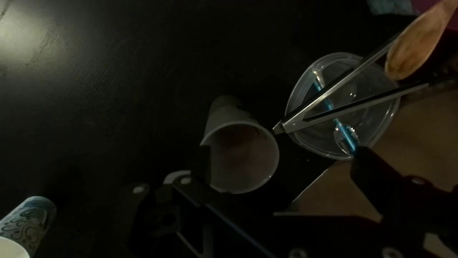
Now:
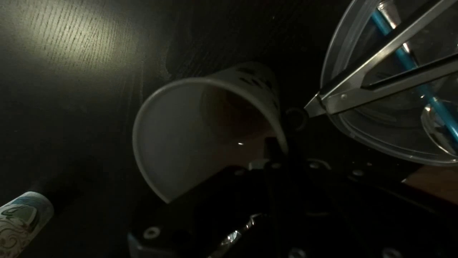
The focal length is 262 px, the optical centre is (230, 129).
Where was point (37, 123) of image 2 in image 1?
[55, 136]
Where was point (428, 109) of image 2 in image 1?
[337, 129]
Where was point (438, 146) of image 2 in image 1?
[342, 149]
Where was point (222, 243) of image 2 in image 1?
on the gripper
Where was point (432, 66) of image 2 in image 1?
[338, 110]
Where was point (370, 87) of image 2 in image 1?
[307, 120]
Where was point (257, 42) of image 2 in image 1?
[240, 84]
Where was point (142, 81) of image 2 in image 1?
[156, 106]
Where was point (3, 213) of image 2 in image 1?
[21, 215]
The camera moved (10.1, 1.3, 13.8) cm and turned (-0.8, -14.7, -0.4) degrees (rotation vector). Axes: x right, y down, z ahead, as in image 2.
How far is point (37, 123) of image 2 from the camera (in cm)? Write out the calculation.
Same point in image 1: (55, 136)
Lens distortion: small
With the camera's turn undone = (55, 136) rotated by (0.8, 14.7, 0.4) degrees = (140, 131)
Parallax in x = 140 - 37 = 103 px
Pixels from centre = 140 - 230 = -90 px
Depth = (focal length × move right - pixels from centre × move ahead) / parallax = (262 × 10.1 - (-90) × 13.8) / 103 = (2646.2 - (-1242)) / 103 = 3888.2 / 103 = 37.7 cm
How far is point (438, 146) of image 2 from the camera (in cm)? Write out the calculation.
Same point in image 1: (342, 149)
Lens distortion: small
With the camera's turn undone = (342, 149) rotated by (0.8, 14.7, 0.4) degrees = (433, 149)
Parallax in x = 433 - 438 = -5 px, too small to triangulate
Estimated depth ≈ 24.3 cm
